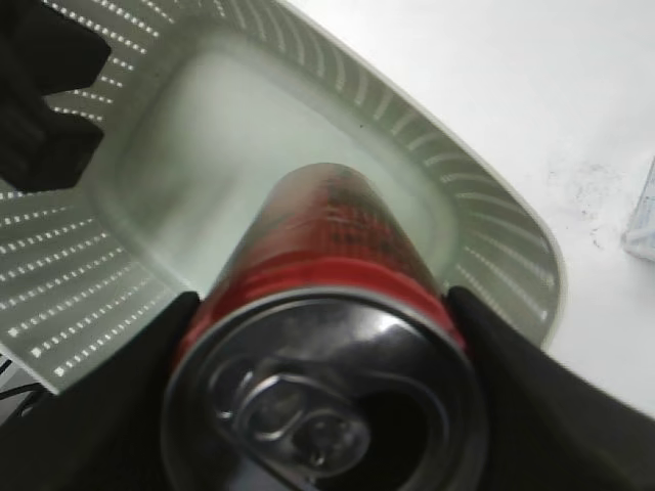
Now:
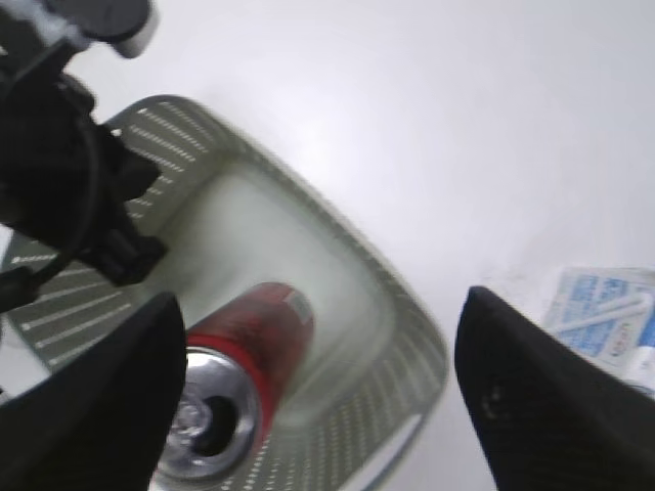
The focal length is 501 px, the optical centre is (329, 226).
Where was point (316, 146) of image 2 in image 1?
[322, 10]
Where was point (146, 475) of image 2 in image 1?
on the gripper
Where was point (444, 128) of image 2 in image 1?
out of view
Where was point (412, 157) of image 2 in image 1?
[451, 15]
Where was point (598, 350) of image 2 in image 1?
out of view
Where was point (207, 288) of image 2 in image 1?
[196, 206]
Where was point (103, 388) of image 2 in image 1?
on the gripper
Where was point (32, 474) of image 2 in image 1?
on the gripper
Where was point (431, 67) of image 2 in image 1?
out of view
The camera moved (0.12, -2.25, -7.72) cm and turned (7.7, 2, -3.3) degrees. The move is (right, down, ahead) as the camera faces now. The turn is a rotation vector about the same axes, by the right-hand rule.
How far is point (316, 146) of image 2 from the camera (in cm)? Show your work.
In image 1: (322, 10)
Lens distortion: small
With the camera's turn undone = (322, 10) rotated by (-7.7, -2, 3.3) degrees = (315, 85)
Disparity in y = 85 - 146 = -61 px
Pixels from centre = 85 - 226 = -141 px
Depth = (focal length · move down - pixels from centre · move ahead) / disparity = (501 · (-2.25) - (-141) · (-7.72)) / (-61) = (-1127.25 - 1088.52) / (-61) = -2215.77 / (-61) = 36.3 cm
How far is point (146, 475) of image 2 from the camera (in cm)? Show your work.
In image 1: it moves with the camera, so can't triangulate
Estimated depth ≈ 9.8 cm
